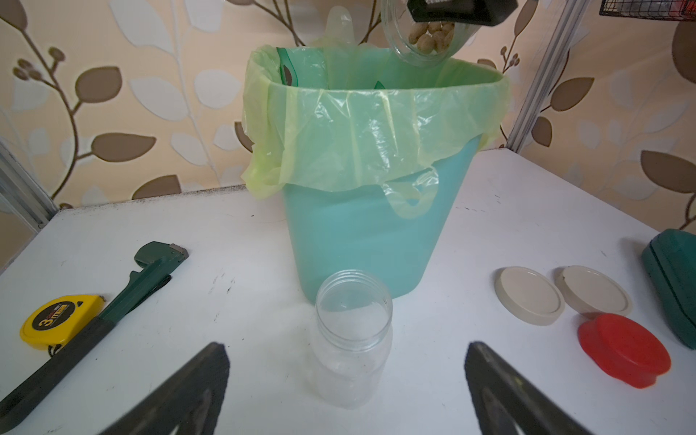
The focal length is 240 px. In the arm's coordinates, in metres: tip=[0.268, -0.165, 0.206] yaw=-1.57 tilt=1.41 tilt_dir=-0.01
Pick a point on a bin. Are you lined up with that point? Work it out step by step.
Bin: pixel (361, 240)
Spot straight below the gripper: below the picture
Error right in the picture ≈ 0.017 m
Error up in the picture ≈ 0.131 m
Picture right, in the arm's axes = (cos(yaw), sin(yaw)) = (cos(-1.57), sin(-1.57)) = (0.001, -1.000)
Picture up, in the arm's axes = (-sin(yaw), cos(yaw)) = (1.000, 0.001)
Move = error right × picture right + error up × picture up = 0.017 × (0.001, -1.000) + 0.131 × (1.000, 0.001) = (0.131, -0.017) m
Goal = tip + move = (0.268, -0.165) + (0.131, -0.017) = (0.399, -0.182) m
Length of the move = √(0.131² + (-0.017)²) = 0.132 m
Lined up (within 0.02 m)? 0.132 ≥ 0.02, so no
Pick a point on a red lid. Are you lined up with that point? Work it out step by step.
Red lid: pixel (624, 348)
Spot straight below the gripper: below the picture
Error right in the picture ≈ 0.319 m
Error up in the picture ≈ 0.090 m
Picture right, in the arm's axes = (cos(yaw), sin(yaw)) = (cos(-1.57), sin(-1.57)) = (0.001, -1.000)
Picture up, in the arm's axes = (-sin(yaw), cos(yaw)) = (1.000, 0.001)
Move = error right × picture right + error up × picture up = 0.319 × (0.001, -1.000) + 0.090 × (1.000, 0.001) = (0.090, -0.319) m
Goal = tip + move = (0.268, -0.165) + (0.090, -0.319) = (0.358, -0.484) m
Length of the move = √(0.090² + (-0.319)²) = 0.331 m
Lined up (within 0.02 m)? 0.331 ≥ 0.02, so no
